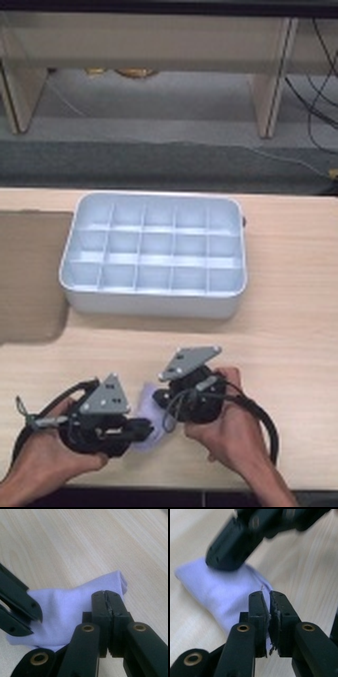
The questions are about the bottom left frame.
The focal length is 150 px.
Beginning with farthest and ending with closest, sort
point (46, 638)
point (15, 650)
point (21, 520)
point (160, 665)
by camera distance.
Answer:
point (21, 520), point (15, 650), point (46, 638), point (160, 665)

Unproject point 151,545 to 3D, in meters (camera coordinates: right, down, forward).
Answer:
(0.073, -0.051, 0.161)

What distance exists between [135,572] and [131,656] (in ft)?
0.349

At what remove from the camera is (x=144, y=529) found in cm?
17.1

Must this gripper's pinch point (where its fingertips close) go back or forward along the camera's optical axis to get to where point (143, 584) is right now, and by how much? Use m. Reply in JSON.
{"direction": "forward", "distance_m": 0.033}

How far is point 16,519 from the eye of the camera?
19.0 cm

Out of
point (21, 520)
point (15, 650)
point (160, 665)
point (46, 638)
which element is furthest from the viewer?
point (21, 520)

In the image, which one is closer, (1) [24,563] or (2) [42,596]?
(2) [42,596]

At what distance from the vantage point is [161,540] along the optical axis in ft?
0.536

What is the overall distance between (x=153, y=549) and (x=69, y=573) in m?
0.094

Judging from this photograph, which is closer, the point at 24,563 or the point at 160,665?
the point at 160,665

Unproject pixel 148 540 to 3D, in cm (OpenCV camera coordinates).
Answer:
(7.1, -5.8, 16.5)

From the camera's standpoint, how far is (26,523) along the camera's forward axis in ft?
0.613

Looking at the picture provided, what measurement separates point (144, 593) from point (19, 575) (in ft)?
0.412

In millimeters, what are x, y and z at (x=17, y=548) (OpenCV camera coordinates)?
(-74, -50, 172)

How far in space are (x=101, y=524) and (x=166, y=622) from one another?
128 mm

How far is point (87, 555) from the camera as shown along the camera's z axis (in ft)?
0.532

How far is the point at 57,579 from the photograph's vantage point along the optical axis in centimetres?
15.3

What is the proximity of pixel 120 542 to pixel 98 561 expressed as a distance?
35 millimetres

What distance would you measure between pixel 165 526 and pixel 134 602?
0.336ft

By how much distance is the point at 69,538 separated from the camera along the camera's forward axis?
17.3 centimetres

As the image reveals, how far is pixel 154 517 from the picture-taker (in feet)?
0.580

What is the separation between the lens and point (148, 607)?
13.5cm

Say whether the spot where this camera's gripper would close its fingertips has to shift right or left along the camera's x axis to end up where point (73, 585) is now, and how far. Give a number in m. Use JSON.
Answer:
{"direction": "left", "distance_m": 0.023}

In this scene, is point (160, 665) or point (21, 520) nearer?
point (160, 665)

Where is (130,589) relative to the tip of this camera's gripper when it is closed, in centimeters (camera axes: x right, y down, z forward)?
(3.1, -1.0, 3.2)

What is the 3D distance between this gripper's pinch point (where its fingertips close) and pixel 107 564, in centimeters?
5.8
